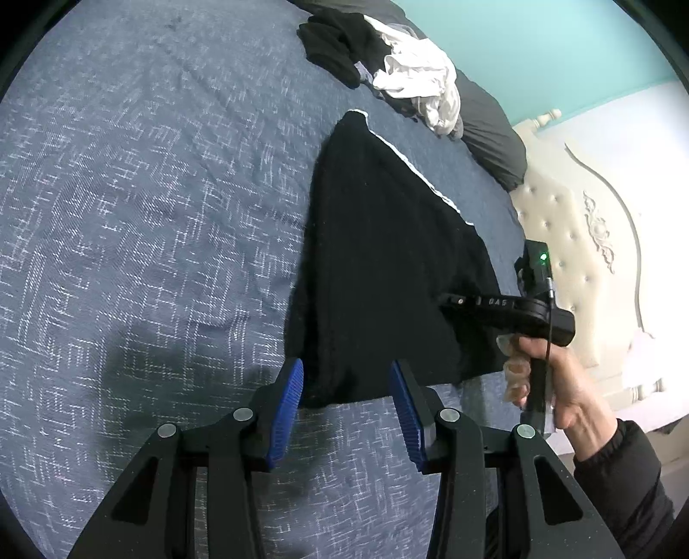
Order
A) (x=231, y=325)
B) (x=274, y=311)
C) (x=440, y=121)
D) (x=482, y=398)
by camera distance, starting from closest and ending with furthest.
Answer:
(x=231, y=325) < (x=274, y=311) < (x=482, y=398) < (x=440, y=121)

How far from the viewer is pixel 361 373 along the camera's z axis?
180 millimetres

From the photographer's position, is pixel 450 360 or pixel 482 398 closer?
pixel 450 360

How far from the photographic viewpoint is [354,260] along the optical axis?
0.674 feet

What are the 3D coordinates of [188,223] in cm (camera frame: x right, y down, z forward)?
(-9.2, -4.2, 13.3)

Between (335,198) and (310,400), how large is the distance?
0.506 feet

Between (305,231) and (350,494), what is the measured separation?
20.3cm

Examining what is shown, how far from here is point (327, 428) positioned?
0.164 m

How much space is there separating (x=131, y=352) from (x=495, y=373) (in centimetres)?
45.2

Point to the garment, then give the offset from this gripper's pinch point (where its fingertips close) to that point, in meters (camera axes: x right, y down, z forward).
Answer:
(388, 267), offset (0.039, -0.059, 0.102)

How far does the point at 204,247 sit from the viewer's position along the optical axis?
0.140m

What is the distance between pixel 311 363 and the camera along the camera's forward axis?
0.550 ft

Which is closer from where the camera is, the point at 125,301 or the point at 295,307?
the point at 125,301

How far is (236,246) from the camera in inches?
6.21

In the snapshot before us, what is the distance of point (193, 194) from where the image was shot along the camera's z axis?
136mm

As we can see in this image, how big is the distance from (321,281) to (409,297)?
101mm

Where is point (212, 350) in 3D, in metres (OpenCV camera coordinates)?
(-0.073, 0.031, 0.132)

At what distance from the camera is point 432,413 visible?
7.5cm
